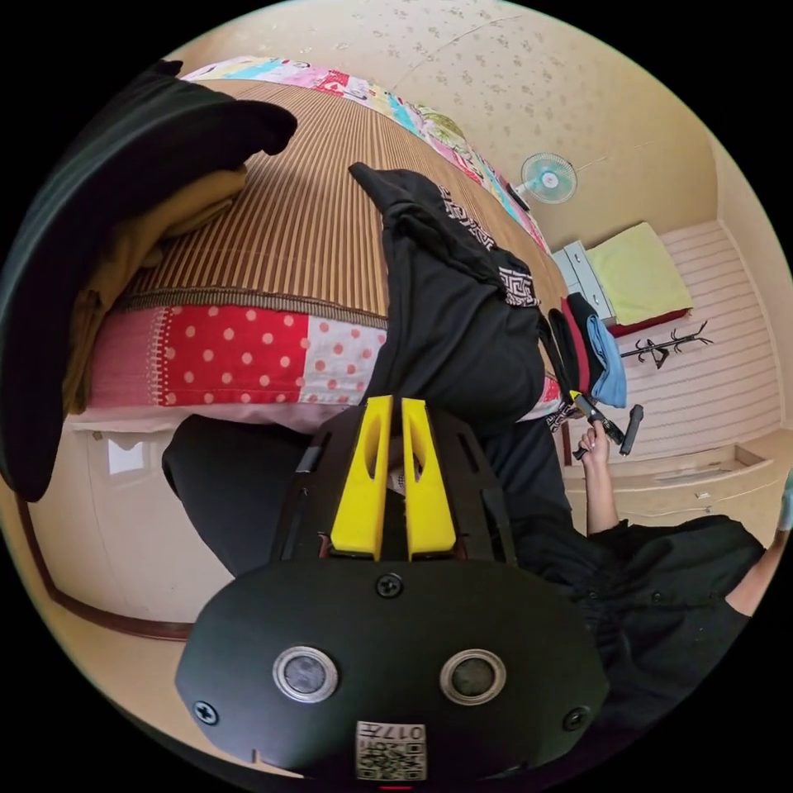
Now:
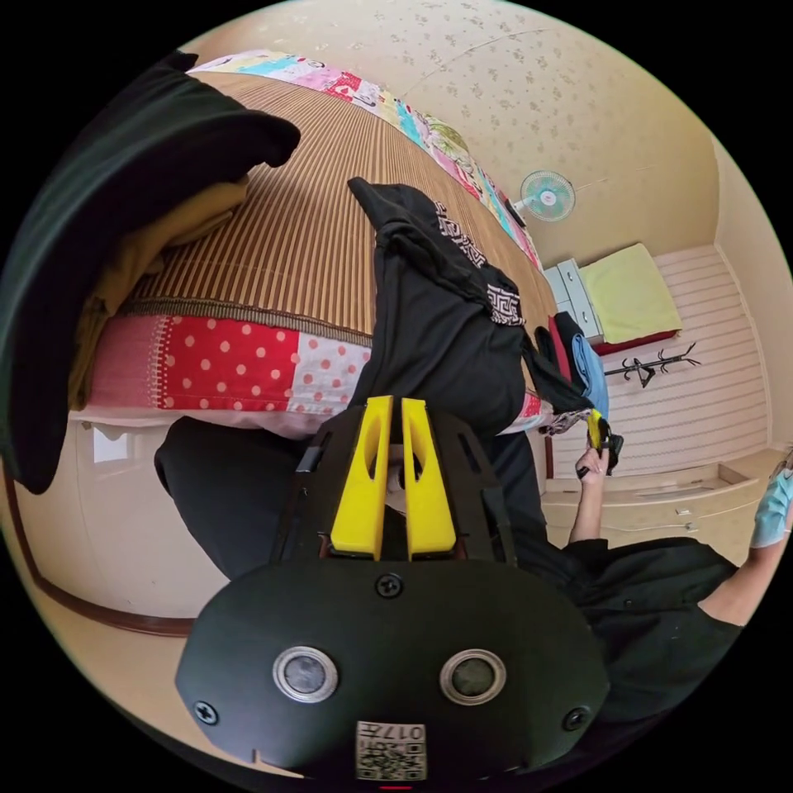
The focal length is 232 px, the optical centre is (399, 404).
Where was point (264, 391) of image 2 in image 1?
[274, 381]
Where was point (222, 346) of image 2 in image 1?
[226, 334]
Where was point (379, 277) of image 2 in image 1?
[389, 258]
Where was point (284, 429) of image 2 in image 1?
[297, 423]
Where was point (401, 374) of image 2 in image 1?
[420, 357]
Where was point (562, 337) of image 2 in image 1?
[576, 319]
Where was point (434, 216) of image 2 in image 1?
[440, 200]
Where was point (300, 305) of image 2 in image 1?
[307, 288]
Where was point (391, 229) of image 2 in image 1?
[398, 209]
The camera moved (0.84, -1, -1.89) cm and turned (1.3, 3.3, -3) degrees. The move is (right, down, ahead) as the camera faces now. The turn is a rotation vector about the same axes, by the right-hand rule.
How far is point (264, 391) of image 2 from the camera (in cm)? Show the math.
Match in image 1: (274, 381)
Lens distortion: too large to triangulate
Depth ≈ 20.0 cm
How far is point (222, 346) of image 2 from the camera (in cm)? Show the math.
Match in image 1: (226, 334)
Lens distortion: too large to triangulate
Depth ≈ 16.4 cm
